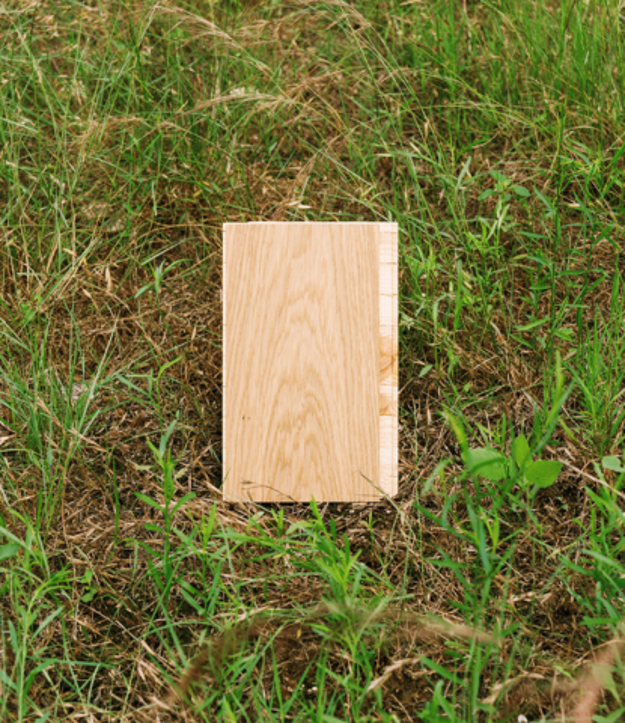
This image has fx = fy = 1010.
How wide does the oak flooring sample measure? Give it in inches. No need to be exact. 7 inches.
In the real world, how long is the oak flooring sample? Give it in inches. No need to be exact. 12 inches.
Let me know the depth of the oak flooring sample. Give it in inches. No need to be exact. 42 inches.
